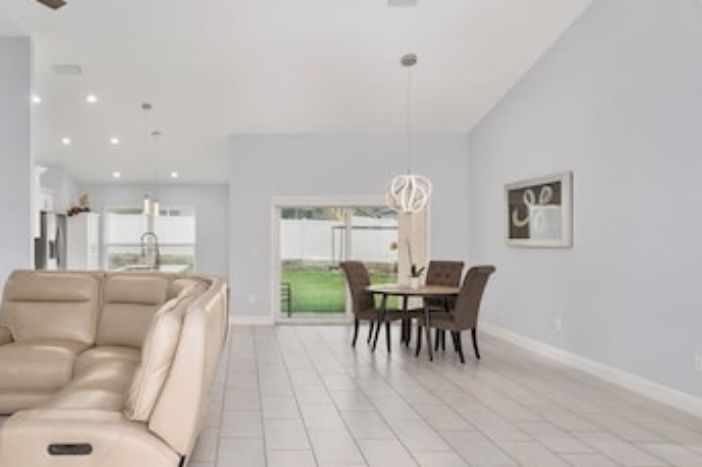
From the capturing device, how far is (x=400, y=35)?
21.0 feet

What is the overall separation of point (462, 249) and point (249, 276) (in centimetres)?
328

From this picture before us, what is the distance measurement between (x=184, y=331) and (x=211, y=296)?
53cm

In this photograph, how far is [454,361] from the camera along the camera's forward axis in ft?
20.7

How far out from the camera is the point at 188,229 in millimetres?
11849

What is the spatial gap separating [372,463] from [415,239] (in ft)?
19.5

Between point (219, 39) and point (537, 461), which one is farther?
point (219, 39)

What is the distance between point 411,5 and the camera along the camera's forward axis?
579 centimetres

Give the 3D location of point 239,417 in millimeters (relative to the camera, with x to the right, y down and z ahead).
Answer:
(-846, 1372, 4011)

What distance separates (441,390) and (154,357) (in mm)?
3396

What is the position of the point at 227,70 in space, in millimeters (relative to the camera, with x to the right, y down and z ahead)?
(-1550, -2012, 6654)

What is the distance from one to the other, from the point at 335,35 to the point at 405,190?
6.39 feet

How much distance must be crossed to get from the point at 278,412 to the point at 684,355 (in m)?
3.16

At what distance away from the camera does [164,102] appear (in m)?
7.31

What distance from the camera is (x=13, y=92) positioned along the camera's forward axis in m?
5.40

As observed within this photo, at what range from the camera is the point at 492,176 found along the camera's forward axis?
8.29 meters

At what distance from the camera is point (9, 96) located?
17.7 ft

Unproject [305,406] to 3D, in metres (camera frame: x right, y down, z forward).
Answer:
(-0.39, 1.38, 4.38)

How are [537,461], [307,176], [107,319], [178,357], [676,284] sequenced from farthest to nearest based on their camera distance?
[307,176] > [676,284] > [107,319] > [537,461] > [178,357]

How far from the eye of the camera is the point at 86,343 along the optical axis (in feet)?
13.3

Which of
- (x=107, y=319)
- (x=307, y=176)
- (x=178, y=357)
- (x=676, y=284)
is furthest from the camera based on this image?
(x=307, y=176)

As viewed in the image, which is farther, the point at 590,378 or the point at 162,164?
the point at 162,164
